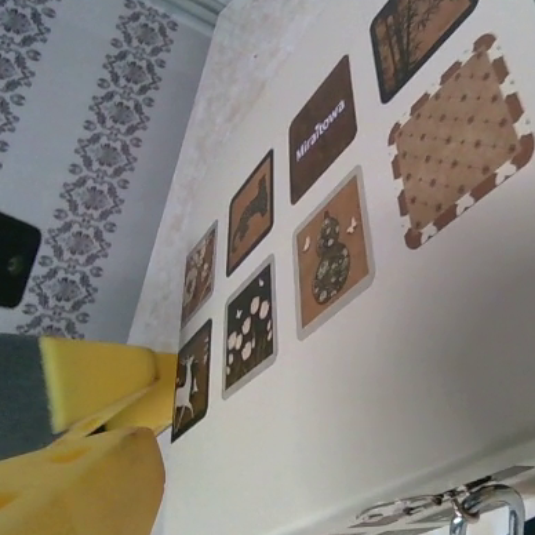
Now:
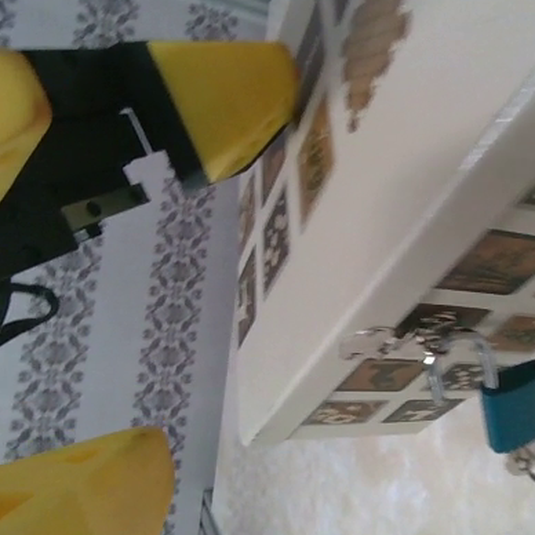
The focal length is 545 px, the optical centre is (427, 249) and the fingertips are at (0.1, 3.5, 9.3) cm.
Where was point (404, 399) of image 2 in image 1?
[383, 530]
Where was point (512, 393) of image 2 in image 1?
out of view
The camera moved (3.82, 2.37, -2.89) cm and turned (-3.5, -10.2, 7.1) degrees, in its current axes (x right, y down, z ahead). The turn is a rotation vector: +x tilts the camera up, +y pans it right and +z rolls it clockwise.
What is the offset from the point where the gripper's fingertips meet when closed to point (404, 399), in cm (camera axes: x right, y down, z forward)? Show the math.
In image 1: (383, 530)
Lens distortion: small
With the camera's turn undone = (383, 530) rotated by (3.5, 10.2, -7.1) degrees = (512, 488)
Disparity in x = 512 − 404 = 108 px
Pixels from centre = 512 − 427 = 85 px
Depth = (focal length × move right − pixels from centre × move ahead) ÷ disparity = (545 × 3.82 − 85 × (-2.89)) ÷ 108 = (2081.9 − (-245.65)) ÷ 108 = 2327.55 ÷ 108 = 21.6 cm
Right of the camera = (x − centre x) × depth ÷ focal length = (404 − 427) × 21.6 ÷ 545 = -0.9 cm
Down from the camera = (y − centre y) × depth ÷ focal length = (399 − 249) × 21.6 ÷ 545 = 5.9 cm
From the fingertips = (right, down, depth) − fingertips = (-0.9, 5.9, 21.6) − (0.1, 3.5, 9.3) = (-1.0, 2.4, 12.3) cm
Between the fingers? no
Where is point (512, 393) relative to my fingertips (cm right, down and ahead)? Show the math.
In image 1: out of view, so can't triangulate
Depth by eye ≈ 17.1 cm
Right of the camera = (x − centre x) × depth ÷ focal length = (512 − 427) × 17.1 ÷ 545 = 2.7 cm
Down from the camera = (y − centre y) × depth ÷ focal length = (393 − 249) × 17.1 ÷ 545 = 4.5 cm
From the fingertips = (right, down, depth) − fingertips = (2.7, 4.5, 17.1) − (0.1, 3.5, 9.3) = (2.6, 1.0, 7.8) cm
Between the fingers? no
